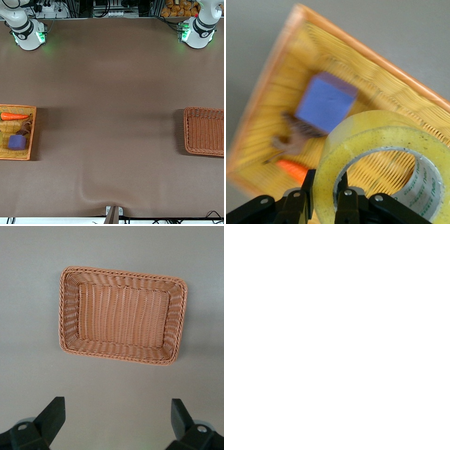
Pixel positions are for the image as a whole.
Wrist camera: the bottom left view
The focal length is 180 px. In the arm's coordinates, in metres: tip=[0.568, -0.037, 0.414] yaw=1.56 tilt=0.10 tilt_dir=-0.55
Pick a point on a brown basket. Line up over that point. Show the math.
Brown basket: at (123, 315)
Spot straight below the gripper: (133, 336)
Error right in the picture: about -0.030 m
Error up in the picture: about 0.067 m
Picture right, in the arm's axes = (cos(yaw), sin(yaw)) = (cos(1.56), sin(1.56)) = (0.011, 1.000)
Picture up, in the arm's axes = (-sin(yaw), cos(yaw)) = (-1.000, 0.011)
Move = error right * picture right + error up * picture up = -0.030 * (0.011, 1.000) + 0.067 * (-1.000, 0.011) = (-0.067, -0.029) m
Goal = tip + move = (0.568, -0.037) + (-0.067, -0.029) = (0.501, -0.066) m
Length of the move = sqrt((-0.067)^2 + (-0.029)^2) = 0.073 m
Already lined up (within 0.02 m)? 0.073 >= 0.02, so no
